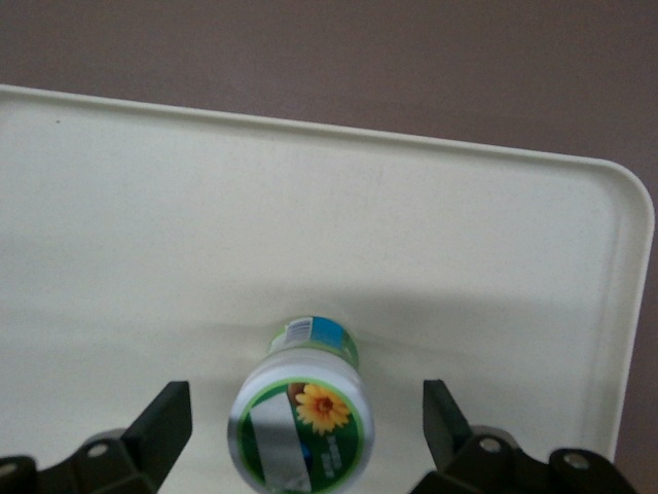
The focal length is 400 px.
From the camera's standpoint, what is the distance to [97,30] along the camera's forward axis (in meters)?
0.217

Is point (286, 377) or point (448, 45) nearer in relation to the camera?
point (286, 377)

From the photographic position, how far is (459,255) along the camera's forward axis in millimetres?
223

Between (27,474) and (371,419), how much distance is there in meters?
0.103

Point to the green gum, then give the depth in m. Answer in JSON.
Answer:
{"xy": [302, 422], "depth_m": 0.145}

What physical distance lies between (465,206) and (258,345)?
0.461ft

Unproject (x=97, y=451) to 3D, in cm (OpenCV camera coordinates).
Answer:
(-5.7, 4.9, 9.5)

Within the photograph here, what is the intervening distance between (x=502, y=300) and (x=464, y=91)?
0.119 m

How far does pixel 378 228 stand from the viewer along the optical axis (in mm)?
222

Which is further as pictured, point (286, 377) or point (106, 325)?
point (106, 325)

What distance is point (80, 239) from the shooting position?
0.221 meters

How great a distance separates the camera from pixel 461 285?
8.82 inches

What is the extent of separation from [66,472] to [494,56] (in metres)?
0.253

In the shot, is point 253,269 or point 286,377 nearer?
point 286,377

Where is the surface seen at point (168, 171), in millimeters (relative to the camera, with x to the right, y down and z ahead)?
(-92, -42, 220)

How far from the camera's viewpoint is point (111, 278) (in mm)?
223

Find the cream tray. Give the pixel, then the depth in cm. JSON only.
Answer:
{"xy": [463, 257], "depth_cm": 22.3}

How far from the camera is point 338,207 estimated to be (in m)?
0.221

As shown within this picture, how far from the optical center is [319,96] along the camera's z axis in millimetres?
219
